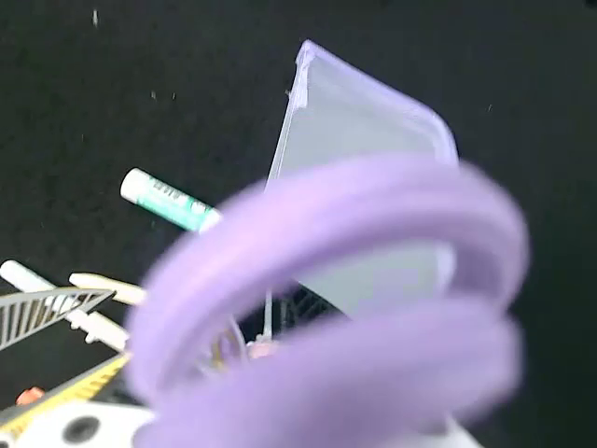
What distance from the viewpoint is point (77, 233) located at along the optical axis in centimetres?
30.0

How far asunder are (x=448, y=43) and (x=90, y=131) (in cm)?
26.9

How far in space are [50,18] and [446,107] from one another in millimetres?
301

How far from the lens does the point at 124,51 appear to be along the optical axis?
1.030 ft

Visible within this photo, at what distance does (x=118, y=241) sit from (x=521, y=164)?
0.292 m

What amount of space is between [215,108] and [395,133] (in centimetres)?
13.2

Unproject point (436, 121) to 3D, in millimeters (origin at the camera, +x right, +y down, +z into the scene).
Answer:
(103, -70, 305)

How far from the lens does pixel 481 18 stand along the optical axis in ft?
1.033

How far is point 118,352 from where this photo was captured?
28.9 cm

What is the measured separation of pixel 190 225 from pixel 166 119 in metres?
0.082

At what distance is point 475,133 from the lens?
0.306 meters

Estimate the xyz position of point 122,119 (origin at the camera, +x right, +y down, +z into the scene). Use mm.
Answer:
(-124, -73, 309)

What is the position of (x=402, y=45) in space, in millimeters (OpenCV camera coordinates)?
(81, -129, 313)

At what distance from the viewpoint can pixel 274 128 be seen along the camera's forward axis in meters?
0.308

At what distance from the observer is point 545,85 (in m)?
0.309

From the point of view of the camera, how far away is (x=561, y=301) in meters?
0.294

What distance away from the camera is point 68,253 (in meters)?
0.298

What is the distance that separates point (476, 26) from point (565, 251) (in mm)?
175
